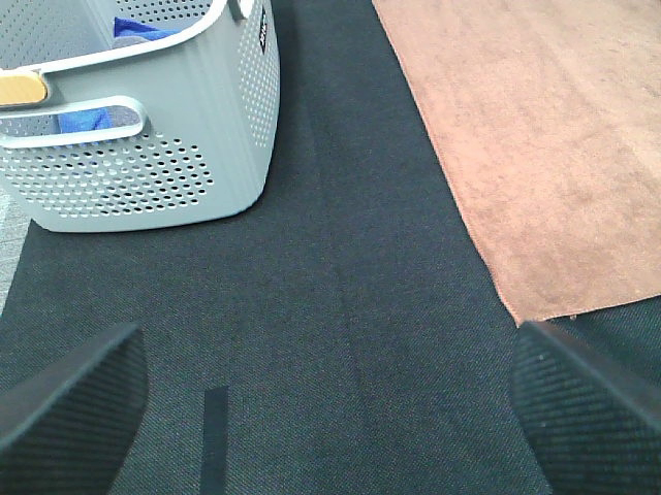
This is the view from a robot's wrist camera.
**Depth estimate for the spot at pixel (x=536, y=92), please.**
Approx. 54.0cm

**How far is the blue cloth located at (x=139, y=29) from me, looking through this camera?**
Approx. 66.4cm

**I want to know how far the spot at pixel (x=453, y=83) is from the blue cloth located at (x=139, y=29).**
Approx. 40.6cm

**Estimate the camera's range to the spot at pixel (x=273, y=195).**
Approx. 48.2cm

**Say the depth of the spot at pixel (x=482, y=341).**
Approx. 36.6cm

